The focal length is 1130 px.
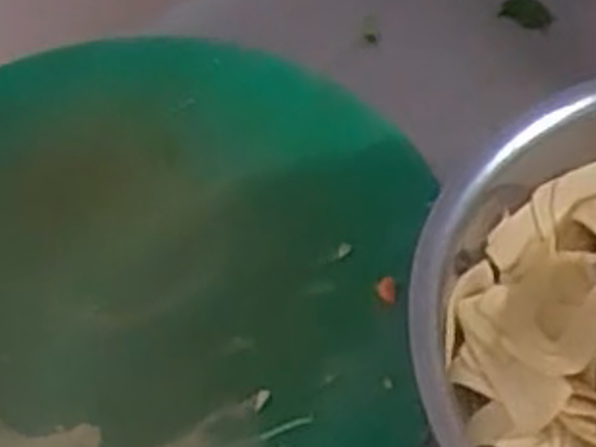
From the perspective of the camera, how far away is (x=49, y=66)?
0.820 metres

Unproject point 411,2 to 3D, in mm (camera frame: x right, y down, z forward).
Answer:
(87, -173, 925)

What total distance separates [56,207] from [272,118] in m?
0.165

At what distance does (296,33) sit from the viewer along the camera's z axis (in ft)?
3.012

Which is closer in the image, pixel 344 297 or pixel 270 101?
pixel 344 297

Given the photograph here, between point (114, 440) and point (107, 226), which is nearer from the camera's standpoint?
point (114, 440)

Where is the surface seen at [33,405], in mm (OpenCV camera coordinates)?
(-156, 108, 653)

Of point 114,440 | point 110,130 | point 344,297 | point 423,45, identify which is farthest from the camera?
point 423,45

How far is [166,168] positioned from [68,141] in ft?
0.240

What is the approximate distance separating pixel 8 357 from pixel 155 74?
0.249 metres

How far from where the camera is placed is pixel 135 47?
822mm

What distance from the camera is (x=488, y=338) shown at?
661 mm

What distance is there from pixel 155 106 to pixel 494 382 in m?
0.317

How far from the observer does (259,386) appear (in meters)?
0.666

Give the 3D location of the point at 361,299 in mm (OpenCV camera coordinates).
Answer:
(39, 47, 707)

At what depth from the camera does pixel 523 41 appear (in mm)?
915

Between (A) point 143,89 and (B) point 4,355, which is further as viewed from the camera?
(A) point 143,89

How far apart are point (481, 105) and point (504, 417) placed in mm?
362

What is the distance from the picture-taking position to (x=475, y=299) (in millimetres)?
669

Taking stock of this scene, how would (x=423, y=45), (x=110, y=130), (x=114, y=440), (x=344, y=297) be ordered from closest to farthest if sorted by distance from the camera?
(x=114, y=440)
(x=344, y=297)
(x=110, y=130)
(x=423, y=45)

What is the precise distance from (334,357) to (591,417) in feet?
0.478

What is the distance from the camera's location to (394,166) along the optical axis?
777 millimetres

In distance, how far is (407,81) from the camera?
933mm
